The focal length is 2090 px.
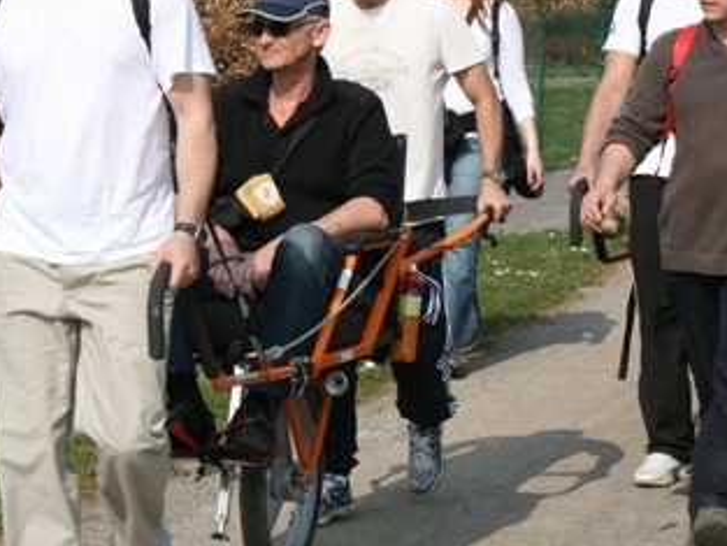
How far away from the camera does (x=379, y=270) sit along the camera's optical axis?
21.0 feet

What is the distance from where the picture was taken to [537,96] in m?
24.3

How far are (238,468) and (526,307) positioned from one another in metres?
5.98

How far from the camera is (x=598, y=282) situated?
12919 millimetres

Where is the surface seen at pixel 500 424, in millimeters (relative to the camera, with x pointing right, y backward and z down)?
(584, -8896, 644)

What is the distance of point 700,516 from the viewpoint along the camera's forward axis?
21.5 ft

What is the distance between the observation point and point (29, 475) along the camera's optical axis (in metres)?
5.35

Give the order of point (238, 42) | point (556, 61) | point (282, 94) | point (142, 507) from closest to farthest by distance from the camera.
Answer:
1. point (142, 507)
2. point (282, 94)
3. point (238, 42)
4. point (556, 61)

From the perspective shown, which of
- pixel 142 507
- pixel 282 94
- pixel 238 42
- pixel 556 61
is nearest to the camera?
pixel 142 507

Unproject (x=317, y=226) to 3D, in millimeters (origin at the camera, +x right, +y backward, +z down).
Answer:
(-136, -6160, -137)

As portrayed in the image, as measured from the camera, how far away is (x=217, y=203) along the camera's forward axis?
250 inches

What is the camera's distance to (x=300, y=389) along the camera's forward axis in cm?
608

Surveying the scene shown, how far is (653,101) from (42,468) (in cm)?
264

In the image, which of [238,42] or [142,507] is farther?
[238,42]

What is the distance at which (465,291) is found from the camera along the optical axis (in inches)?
391

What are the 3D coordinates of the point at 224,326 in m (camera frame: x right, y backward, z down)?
(-0.40, -5.99, 0.15)

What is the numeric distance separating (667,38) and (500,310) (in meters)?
4.85

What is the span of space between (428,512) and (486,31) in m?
3.08

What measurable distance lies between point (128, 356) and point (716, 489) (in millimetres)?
2165

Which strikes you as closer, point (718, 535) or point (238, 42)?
point (718, 535)

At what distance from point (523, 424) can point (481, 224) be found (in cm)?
198

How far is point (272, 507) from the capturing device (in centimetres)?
646

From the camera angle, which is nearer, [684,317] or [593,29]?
[684,317]
